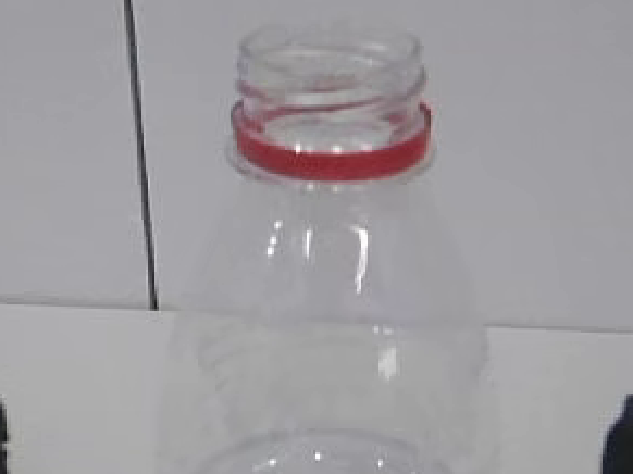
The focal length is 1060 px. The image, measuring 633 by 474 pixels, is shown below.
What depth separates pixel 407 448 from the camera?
0.175 metres

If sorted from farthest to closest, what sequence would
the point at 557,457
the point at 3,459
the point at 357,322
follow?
1. the point at 557,457
2. the point at 357,322
3. the point at 3,459

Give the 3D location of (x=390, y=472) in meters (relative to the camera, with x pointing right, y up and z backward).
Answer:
(0.012, -0.038, -0.175)

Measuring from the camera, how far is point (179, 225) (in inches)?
19.42

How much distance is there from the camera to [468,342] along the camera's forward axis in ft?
1.611

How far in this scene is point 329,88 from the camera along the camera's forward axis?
0.152 meters

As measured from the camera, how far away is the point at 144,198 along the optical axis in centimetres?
49.1

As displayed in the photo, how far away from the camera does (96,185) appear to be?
1.601ft

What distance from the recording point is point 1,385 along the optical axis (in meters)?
0.466

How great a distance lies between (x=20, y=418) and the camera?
0.446 metres

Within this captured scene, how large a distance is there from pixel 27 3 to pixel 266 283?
0.324 meters

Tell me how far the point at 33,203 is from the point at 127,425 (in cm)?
12.1

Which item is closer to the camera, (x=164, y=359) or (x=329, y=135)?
(x=329, y=135)

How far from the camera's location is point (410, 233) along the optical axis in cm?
48.0

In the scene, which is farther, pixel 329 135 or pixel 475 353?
pixel 475 353

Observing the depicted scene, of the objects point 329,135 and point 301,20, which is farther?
point 301,20

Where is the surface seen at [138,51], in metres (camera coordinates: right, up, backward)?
(-0.076, 0.079, -0.453)

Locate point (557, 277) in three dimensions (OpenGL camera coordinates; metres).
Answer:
(0.109, -0.018, -0.482)

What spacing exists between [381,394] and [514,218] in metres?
0.310

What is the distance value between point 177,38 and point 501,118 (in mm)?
141

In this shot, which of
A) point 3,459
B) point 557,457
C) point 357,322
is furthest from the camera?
point 557,457

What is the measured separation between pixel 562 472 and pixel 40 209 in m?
0.260

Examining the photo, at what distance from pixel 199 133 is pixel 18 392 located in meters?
0.136
